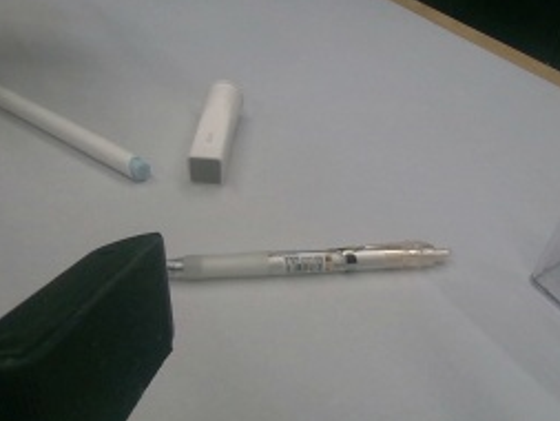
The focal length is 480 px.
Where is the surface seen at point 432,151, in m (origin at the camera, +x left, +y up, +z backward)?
(-0.110, 0.042, -0.337)

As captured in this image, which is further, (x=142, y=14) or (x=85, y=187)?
(x=142, y=14)

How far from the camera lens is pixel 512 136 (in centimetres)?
36.7

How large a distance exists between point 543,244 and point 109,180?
252 millimetres

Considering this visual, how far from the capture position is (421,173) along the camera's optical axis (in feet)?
1.03

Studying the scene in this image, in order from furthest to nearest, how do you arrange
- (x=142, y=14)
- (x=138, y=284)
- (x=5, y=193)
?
(x=142, y=14), (x=5, y=193), (x=138, y=284)

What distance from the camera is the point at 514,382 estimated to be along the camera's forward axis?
0.19 meters

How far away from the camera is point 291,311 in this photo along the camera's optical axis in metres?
0.22

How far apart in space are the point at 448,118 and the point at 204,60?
213 millimetres

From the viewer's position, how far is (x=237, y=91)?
34.1 cm

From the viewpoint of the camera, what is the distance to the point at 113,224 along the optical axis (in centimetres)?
25.6

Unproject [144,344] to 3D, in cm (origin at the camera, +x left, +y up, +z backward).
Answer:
(2.2, -2.2, -8.1)

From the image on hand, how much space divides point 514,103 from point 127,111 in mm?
327

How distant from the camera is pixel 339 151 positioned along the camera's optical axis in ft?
1.07

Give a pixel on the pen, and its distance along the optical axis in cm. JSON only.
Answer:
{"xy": [308, 260], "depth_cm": 23.2}

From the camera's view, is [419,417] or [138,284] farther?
[419,417]

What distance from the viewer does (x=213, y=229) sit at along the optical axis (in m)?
0.26
